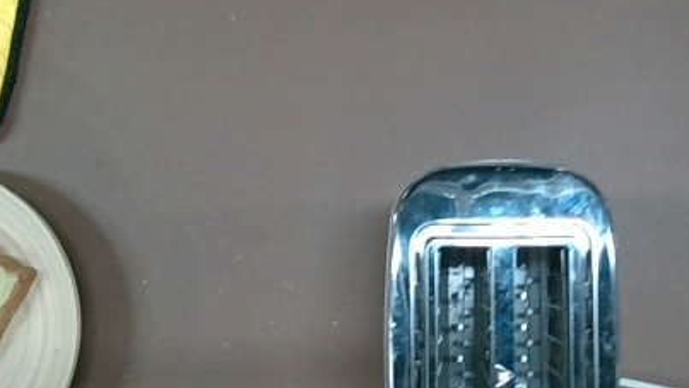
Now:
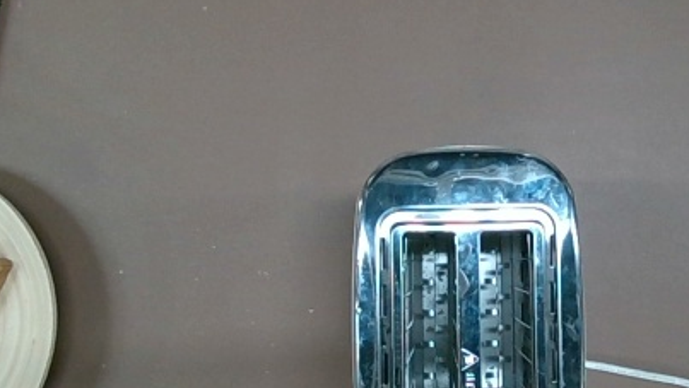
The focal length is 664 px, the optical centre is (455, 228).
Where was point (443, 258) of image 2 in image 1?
[470, 272]
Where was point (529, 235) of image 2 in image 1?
[563, 250]
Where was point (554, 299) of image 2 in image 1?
[590, 316]
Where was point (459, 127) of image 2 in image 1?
[486, 139]
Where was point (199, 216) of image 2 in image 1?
[224, 226]
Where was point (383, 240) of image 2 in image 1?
[418, 254]
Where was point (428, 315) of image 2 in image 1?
[456, 329]
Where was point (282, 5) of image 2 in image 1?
[310, 16]
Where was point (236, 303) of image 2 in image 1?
[260, 314]
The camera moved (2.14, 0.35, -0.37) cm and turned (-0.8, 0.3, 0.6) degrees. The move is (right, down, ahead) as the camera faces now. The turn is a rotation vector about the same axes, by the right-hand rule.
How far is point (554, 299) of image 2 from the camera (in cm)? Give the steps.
Match in image 1: (590, 316)
Lens distortion: small
Without the rotation = (590, 316) rotated by (0.8, -0.3, -0.6) degrees = (587, 305)
Parallax in x = 587 - 554 = 33 px
Pixels from centre = 587 - 455 = 132 px
Depth = (focal length * move right - pixels from centre * move ahead) / parallax = (664 * 2.14 - 132 * (-0.37)) / 33 = (1420.96 - (-48.84)) / 33 = 1469.8 / 33 = 44.5 cm
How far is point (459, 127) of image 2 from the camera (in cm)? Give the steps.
Match in image 1: (486, 139)
Lens distortion: small
Without the rotation = (486, 139) rotated by (0.8, -0.3, -0.6) degrees = (482, 129)
Parallax in x = 482 - 459 = 23 px
Pixels from centre = 482 - 455 = 27 px
Depth = (focal length * move right - pixels from centre * move ahead) / parallax = (664 * 2.14 - 27 * (-0.37)) / 23 = (1420.96 - (-9.99)) / 23 = 1430.95 / 23 = 62.2 cm
